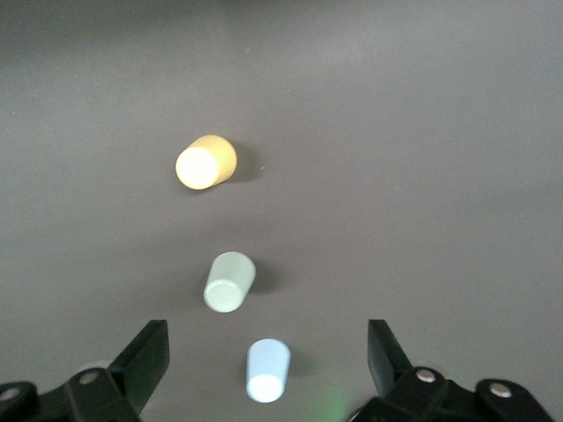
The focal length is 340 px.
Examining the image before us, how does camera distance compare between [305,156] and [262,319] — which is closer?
[305,156]

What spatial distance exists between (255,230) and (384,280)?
0.241 meters

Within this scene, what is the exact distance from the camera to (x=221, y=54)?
1.607ft

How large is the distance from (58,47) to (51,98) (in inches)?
2.93

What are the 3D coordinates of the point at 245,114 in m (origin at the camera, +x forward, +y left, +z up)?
(0.514, 0.057, 0.148)

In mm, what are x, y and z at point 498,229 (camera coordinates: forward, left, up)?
(561, -356, -28)

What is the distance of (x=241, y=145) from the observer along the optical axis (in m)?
0.528

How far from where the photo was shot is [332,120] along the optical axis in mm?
515

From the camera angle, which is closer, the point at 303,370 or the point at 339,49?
the point at 339,49

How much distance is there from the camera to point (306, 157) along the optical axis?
532 millimetres

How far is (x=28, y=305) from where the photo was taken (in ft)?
2.025

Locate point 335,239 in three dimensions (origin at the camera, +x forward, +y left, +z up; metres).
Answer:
(0.571, -0.087, -0.046)

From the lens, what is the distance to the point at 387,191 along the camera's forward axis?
0.545m

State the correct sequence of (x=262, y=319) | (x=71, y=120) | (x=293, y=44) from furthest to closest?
(x=262, y=319)
(x=71, y=120)
(x=293, y=44)

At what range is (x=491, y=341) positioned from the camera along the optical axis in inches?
24.63

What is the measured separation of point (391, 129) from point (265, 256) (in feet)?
0.946

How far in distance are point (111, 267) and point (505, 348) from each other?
0.734 m

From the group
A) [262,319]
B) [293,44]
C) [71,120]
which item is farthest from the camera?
[262,319]

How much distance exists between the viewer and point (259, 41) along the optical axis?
0.484 meters

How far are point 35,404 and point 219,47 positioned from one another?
487 millimetres

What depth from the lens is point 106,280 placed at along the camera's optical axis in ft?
1.969

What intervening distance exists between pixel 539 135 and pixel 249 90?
44.8cm

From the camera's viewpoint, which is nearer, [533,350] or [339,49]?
[339,49]
